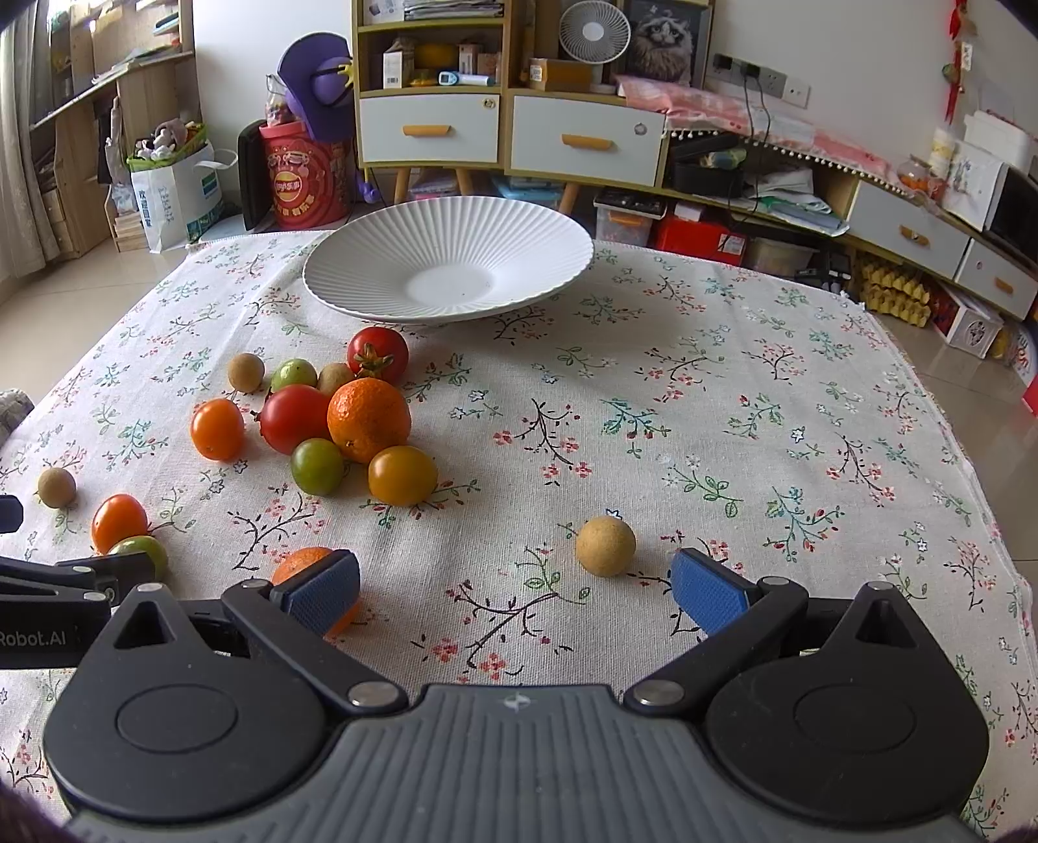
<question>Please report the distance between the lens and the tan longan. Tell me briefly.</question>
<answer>Estimated at 19.2 centimetres.</answer>
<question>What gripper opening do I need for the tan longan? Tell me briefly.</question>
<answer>It measures about 2.6 centimetres.</answer>
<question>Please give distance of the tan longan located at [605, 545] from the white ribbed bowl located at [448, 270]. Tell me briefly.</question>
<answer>roughly 26.6 centimetres</answer>
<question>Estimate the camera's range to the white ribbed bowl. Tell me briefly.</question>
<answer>Its depth is about 36.7 centimetres.</answer>
